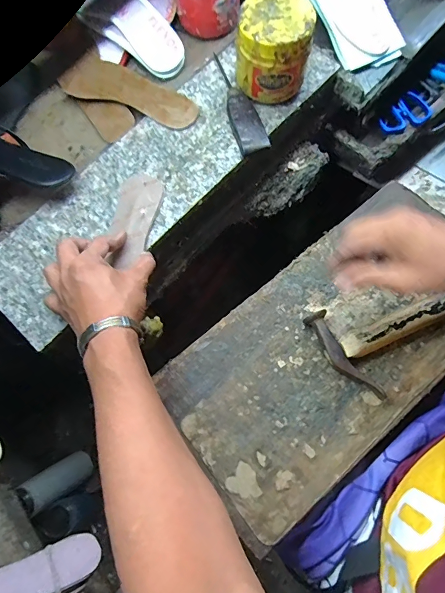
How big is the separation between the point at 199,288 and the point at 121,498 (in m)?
0.763

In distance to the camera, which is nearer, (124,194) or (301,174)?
(124,194)

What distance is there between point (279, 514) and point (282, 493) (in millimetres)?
23

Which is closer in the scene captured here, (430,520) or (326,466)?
(430,520)

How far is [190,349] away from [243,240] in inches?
20.06

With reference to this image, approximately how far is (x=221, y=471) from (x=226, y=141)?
42.9 cm

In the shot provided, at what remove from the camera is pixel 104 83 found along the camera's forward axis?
0.562 meters

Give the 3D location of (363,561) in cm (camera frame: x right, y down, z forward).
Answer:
(16.3, 30.7, 44.0)

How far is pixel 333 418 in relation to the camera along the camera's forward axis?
1.553ft

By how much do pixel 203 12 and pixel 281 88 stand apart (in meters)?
0.188

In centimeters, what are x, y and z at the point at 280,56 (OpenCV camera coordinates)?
(6.9, -28.9, 45.6)

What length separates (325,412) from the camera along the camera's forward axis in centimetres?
47.7

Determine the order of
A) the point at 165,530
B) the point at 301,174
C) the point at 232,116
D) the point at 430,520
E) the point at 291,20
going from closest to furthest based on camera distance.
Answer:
the point at 165,530, the point at 430,520, the point at 291,20, the point at 232,116, the point at 301,174

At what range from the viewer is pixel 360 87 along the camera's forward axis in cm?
54.9

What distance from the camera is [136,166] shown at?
51.7cm

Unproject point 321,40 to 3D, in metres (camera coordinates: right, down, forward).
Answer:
(0.155, -0.402, 0.597)

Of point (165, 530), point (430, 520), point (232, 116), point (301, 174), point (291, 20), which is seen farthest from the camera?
point (301, 174)

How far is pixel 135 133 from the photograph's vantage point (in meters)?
0.528

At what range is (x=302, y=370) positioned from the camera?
49.6cm

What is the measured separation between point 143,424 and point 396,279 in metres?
0.271

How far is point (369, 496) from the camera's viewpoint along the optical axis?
45.9 cm

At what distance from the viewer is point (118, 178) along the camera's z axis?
0.513 m
